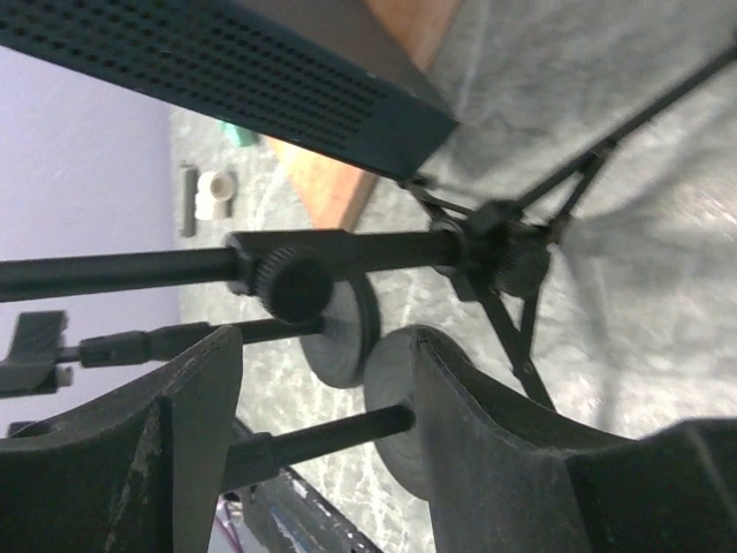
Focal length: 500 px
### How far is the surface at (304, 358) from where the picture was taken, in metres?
around 0.470 m

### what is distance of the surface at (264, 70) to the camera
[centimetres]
around 18.4 cm

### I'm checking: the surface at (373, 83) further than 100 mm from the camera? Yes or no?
yes

